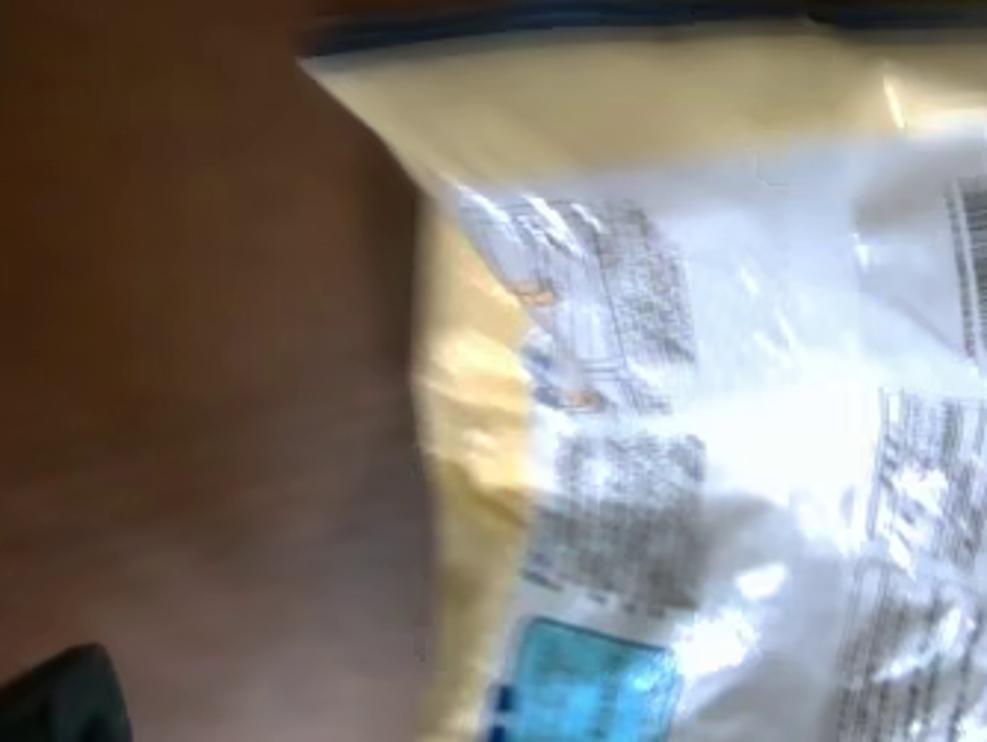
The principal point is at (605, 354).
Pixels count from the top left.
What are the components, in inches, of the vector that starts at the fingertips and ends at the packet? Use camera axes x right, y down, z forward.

(1.0, -2.4, 2.3)

